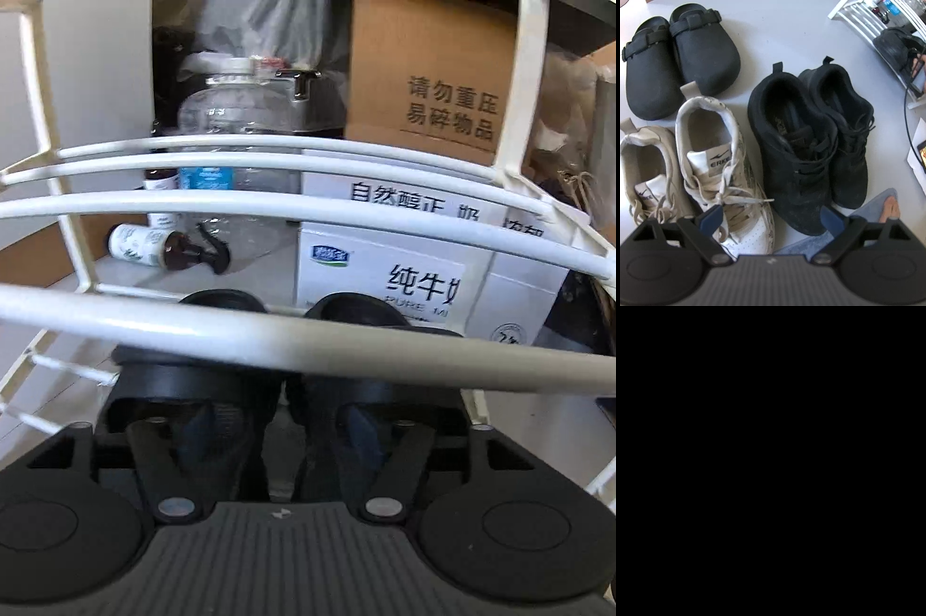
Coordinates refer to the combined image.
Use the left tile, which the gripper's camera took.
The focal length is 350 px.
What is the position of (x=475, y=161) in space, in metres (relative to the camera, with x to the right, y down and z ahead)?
(0.231, -0.200, 0.411)

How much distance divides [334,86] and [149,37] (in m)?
0.299

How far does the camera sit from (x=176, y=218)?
47.8 cm

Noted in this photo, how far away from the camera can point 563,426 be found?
0.950 feet

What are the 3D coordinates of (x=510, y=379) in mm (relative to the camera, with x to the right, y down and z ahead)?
(44, 15, 66)

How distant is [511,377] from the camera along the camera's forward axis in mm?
66

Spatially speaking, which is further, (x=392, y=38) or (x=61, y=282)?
(x=61, y=282)

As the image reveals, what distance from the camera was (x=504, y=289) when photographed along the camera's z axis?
0.299 m

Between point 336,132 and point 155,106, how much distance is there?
302 mm

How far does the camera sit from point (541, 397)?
32.3 centimetres

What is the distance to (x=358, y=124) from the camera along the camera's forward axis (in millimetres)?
420

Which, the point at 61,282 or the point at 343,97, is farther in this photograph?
the point at 343,97

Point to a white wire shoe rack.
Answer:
(267, 332)

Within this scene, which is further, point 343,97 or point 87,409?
point 343,97

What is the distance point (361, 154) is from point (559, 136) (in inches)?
20.04

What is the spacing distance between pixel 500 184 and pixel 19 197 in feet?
1.715

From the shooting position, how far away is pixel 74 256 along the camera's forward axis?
0.324 meters

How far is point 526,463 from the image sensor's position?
0.071 metres
